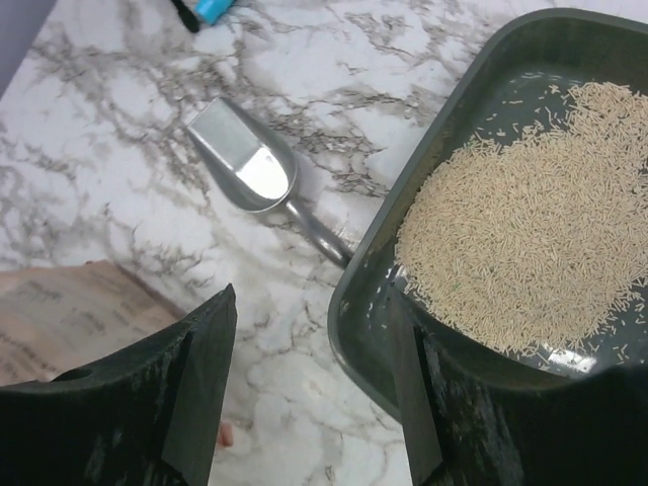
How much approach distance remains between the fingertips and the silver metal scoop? It's 25.4 centimeters.
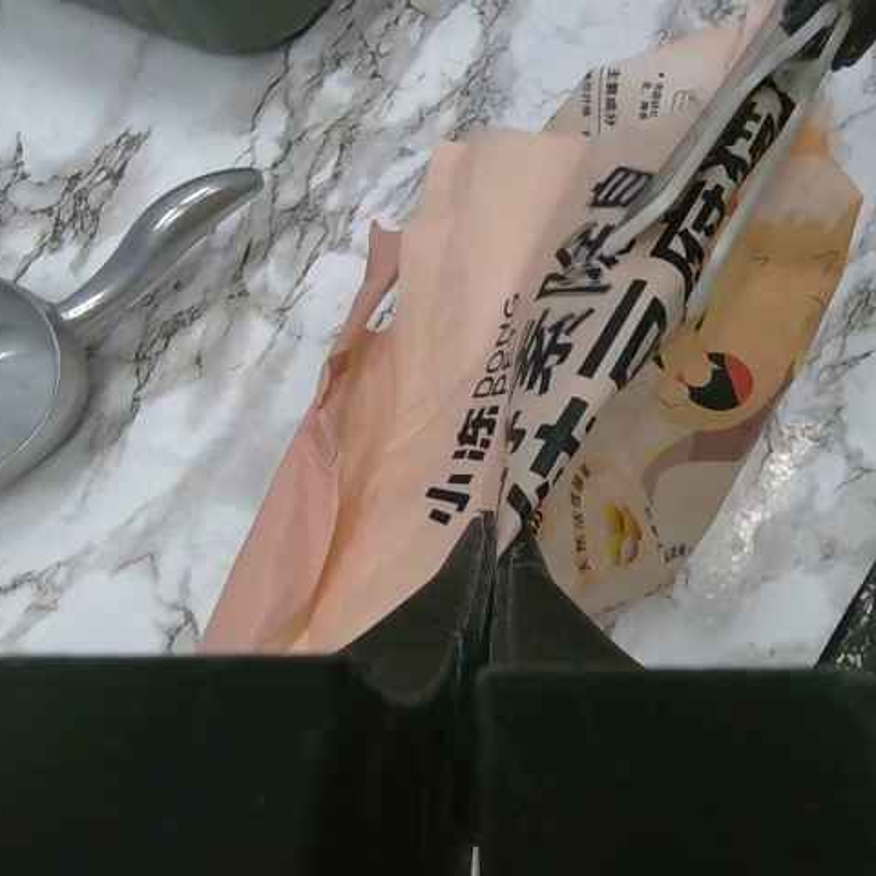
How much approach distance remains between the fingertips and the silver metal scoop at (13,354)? It's 14.3 centimeters.
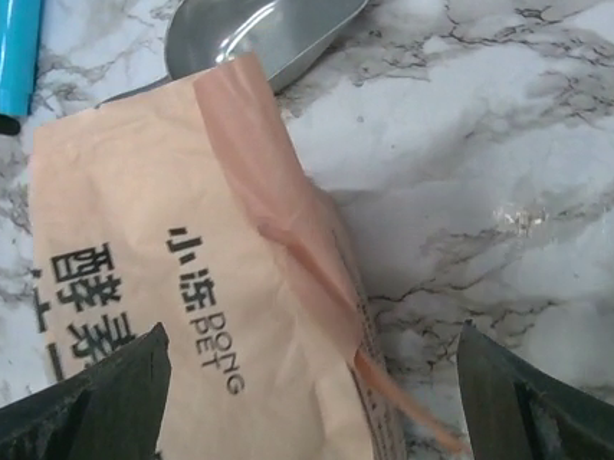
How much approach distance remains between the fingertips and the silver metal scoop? It's 26.3 centimeters.
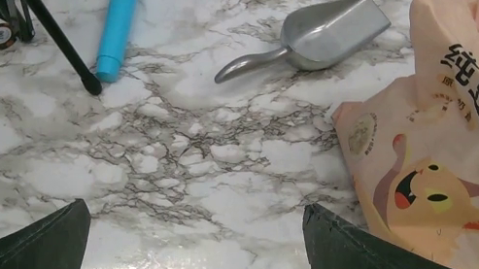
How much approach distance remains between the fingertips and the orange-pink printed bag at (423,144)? It's 12.9 centimeters.
